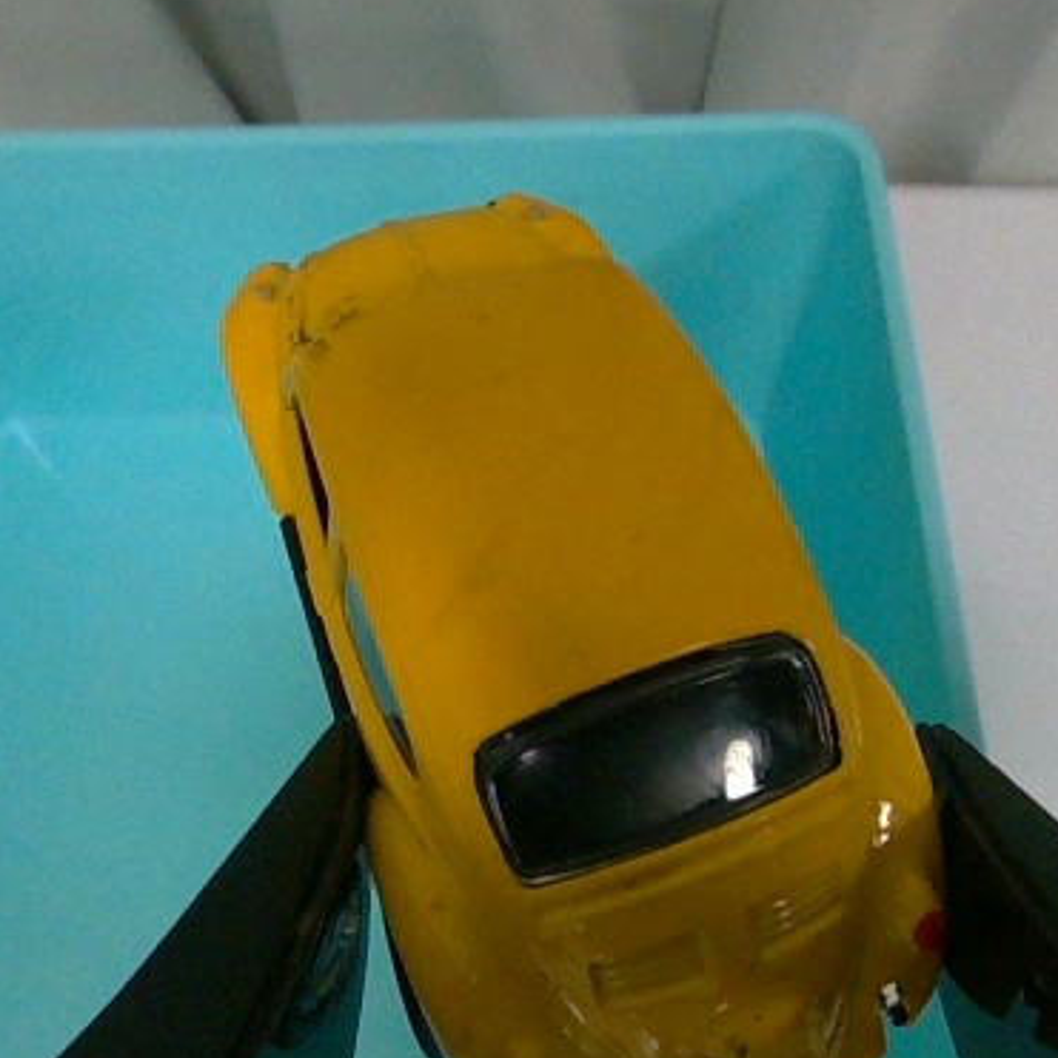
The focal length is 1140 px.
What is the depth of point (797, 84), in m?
0.319
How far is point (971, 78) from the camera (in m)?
0.317
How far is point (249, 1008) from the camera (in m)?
0.067
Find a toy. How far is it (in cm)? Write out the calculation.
Location: (657, 842)
Edges: (366, 742), (827, 611)
Size in pixels = √((827 − 366)² + (742 − 611)²) = 479 px
Physical size ≈ 3.5 cm
Depth = focal length × physical size ÷ size in pixels = 1140 × 3.5 ÷ 479 = 8.3 cm
